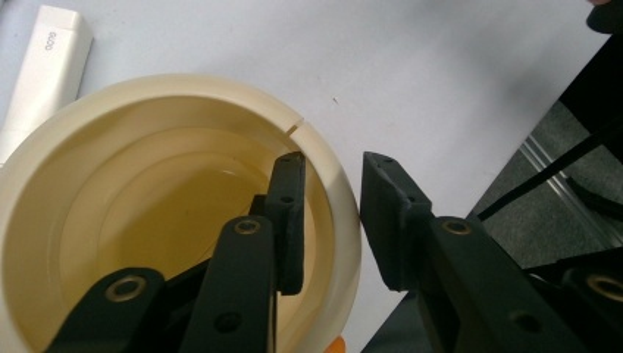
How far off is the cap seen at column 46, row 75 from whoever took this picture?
15.4 centimetres
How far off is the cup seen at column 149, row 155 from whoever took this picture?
15.1 centimetres
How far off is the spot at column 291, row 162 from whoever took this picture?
10.7 centimetres
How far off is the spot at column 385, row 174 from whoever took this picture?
9.4 centimetres
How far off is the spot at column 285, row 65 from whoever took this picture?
21.2 centimetres
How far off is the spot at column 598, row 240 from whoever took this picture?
136.0 centimetres
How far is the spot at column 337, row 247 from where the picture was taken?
10.4 centimetres
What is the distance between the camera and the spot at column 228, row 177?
17.2 centimetres
